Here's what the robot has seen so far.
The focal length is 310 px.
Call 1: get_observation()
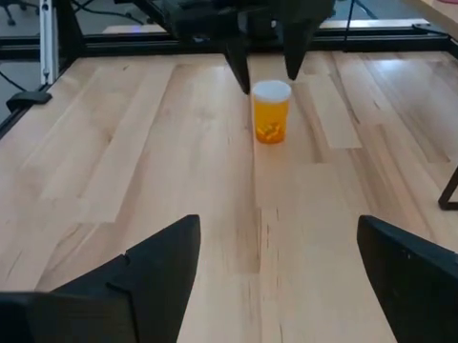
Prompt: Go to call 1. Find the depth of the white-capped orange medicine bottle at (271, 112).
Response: Roughly 35.6 cm from the viewpoint.

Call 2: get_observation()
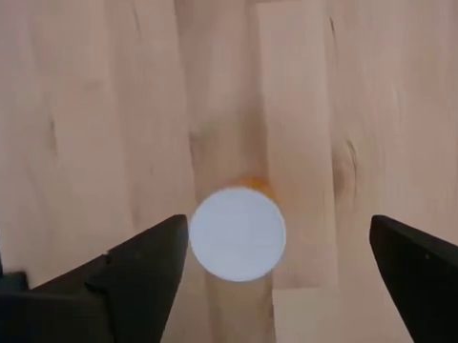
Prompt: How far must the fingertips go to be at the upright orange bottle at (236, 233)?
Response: My estimate: 4.0 cm.

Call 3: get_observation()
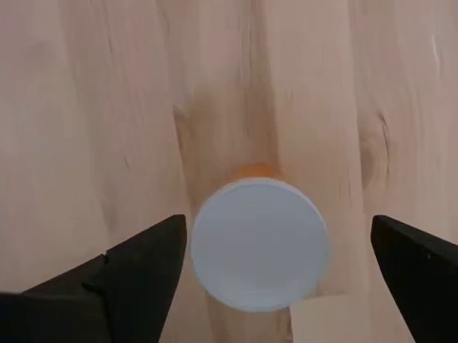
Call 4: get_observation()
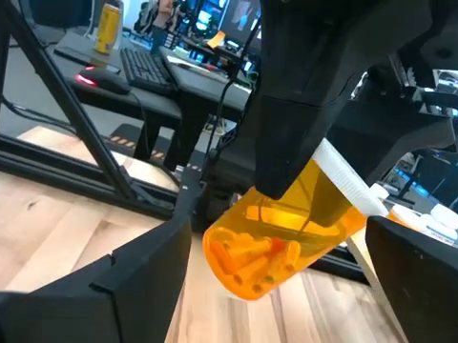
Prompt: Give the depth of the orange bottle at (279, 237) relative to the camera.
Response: 12.9 cm, roughly.

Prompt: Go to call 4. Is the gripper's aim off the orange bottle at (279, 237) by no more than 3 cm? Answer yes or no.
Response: Yes

